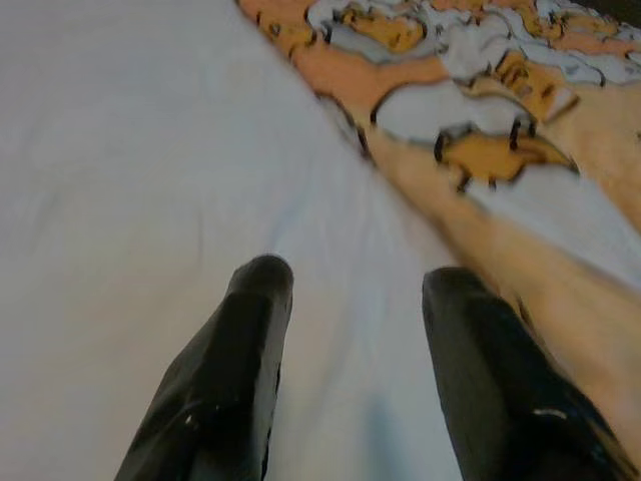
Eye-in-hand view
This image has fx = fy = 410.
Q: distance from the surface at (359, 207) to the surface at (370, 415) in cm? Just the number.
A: 13.2
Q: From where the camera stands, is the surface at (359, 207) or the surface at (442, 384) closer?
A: surface at (442, 384)
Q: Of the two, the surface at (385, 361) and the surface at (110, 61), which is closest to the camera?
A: surface at (385, 361)
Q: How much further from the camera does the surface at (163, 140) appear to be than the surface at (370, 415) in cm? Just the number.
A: 10.0
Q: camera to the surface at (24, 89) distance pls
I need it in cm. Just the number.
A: 29.6
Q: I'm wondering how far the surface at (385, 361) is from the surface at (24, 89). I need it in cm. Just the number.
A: 31.5
